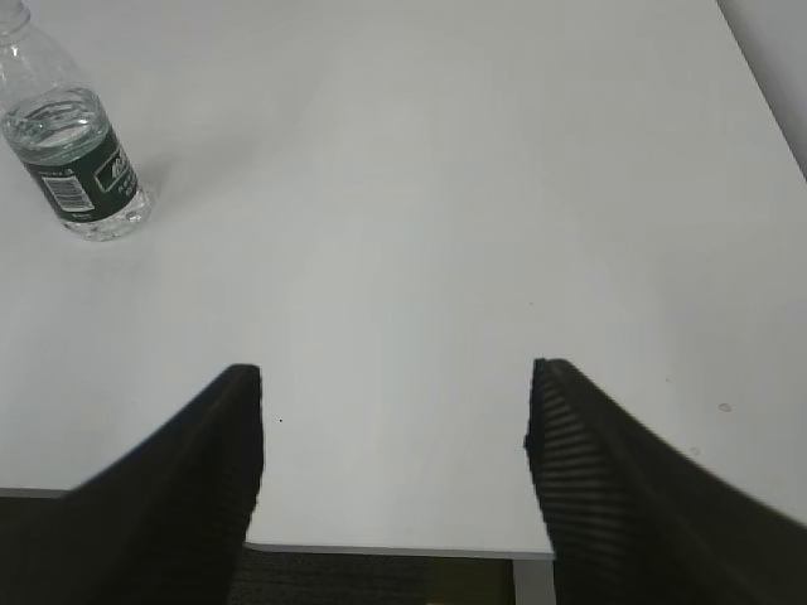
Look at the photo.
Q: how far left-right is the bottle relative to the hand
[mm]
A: 201 mm left or so.
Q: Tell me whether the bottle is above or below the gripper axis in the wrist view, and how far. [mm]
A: Around 3 mm up, I think.
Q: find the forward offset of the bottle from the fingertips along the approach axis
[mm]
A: It's 283 mm.
